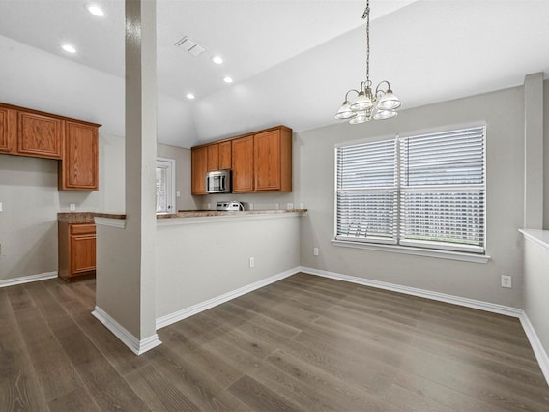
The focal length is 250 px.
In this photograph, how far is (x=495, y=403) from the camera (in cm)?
157

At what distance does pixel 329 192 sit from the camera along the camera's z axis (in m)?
4.14

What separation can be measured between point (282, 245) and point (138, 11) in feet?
10.5

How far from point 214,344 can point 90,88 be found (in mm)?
4055

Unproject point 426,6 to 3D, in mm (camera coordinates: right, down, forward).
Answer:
(1369, -1795, 2283)

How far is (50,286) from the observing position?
3.67 m

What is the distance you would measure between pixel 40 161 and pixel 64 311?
262 cm

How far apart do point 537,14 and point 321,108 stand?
2310 mm

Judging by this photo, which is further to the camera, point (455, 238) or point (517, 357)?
point (455, 238)

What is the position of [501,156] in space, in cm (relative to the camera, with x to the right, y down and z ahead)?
(251, -55, 280)

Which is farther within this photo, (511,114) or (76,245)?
(76,245)

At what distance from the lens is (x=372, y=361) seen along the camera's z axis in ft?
6.45

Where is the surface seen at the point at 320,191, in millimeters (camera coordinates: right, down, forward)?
(763, -232, 4237)

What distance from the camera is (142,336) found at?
82.2 inches

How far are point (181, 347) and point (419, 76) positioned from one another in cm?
373

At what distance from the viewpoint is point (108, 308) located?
2532mm

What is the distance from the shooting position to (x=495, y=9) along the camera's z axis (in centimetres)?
216

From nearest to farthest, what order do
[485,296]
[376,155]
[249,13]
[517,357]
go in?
[517,357] < [249,13] < [485,296] < [376,155]

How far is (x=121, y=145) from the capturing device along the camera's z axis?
485 cm

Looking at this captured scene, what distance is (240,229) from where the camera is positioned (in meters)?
3.31

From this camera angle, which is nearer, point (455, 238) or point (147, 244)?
point (147, 244)

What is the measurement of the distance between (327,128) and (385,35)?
5.33ft

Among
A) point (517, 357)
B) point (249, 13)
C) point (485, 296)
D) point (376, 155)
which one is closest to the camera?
point (517, 357)
